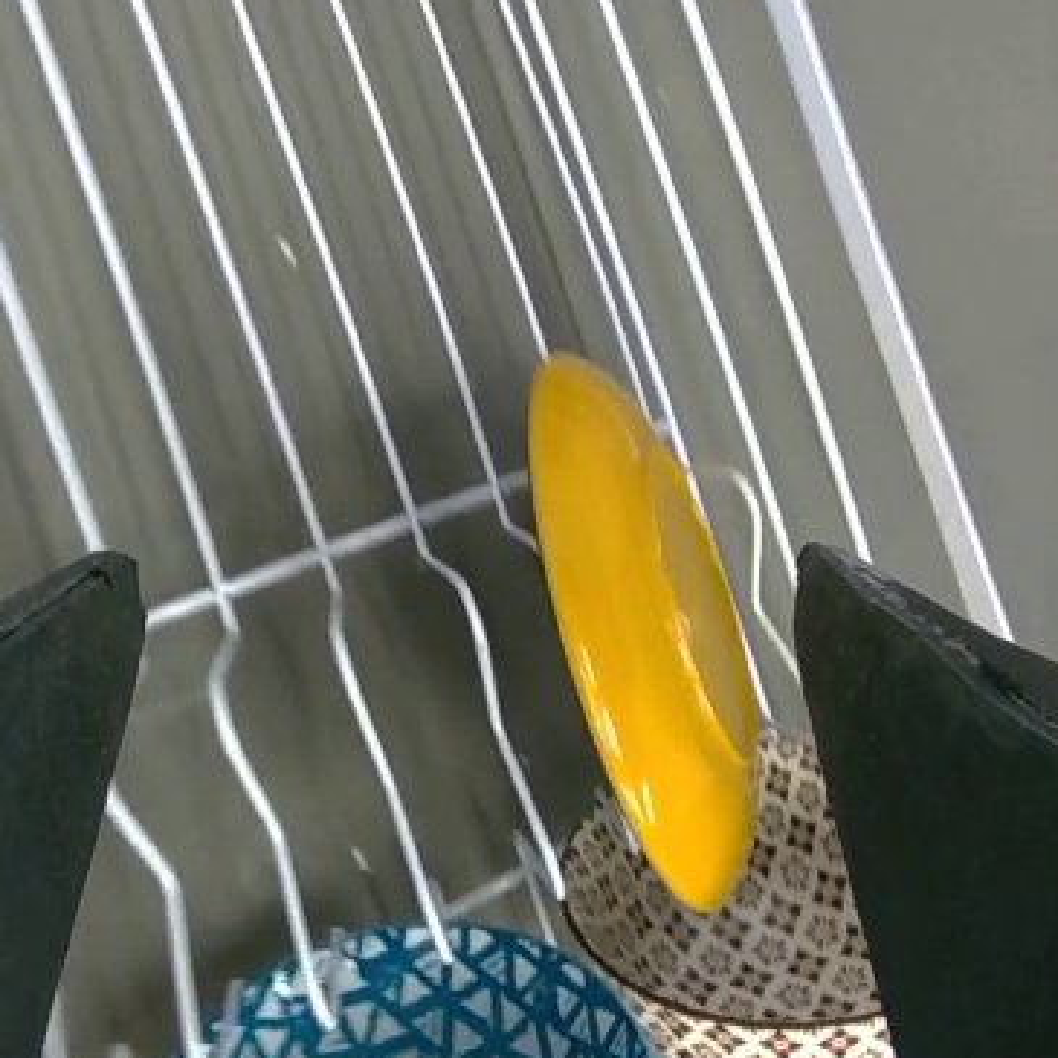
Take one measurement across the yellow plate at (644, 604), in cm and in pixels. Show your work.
Real span ~ 13.9 cm
Opposite edges: (569, 358), (730, 894)
Apparent span = sqrt((730 - 569)**2 + (894 - 358)**2) = 560 px
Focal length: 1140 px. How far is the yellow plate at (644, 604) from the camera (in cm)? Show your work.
Distance = focal length * real span / apparent span = 1140 * 13.9 / 560 = 28.3 cm
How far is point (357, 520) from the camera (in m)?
0.35
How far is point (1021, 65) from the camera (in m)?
0.54
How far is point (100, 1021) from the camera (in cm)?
29.7
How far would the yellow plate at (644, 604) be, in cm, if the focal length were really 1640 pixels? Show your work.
Distance = focal length * real span / apparent span = 1640 * 13.9 / 560 = 40.7 cm
